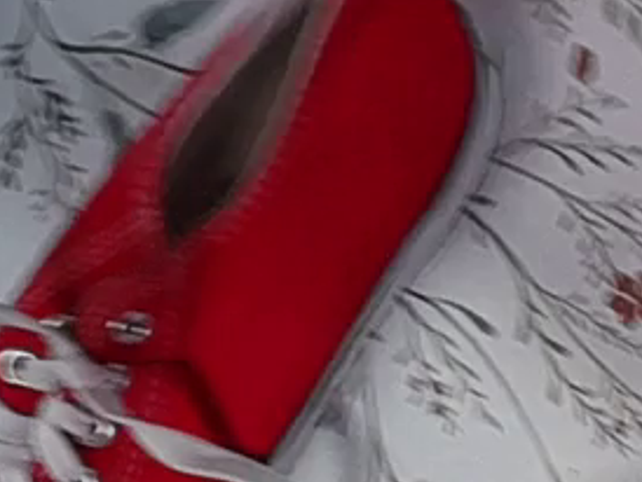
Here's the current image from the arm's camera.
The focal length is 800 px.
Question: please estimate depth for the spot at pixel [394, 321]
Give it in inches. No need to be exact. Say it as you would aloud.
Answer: eight inches

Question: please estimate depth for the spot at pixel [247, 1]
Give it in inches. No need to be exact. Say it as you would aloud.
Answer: nine inches

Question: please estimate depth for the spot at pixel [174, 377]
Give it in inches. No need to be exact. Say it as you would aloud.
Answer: seven inches

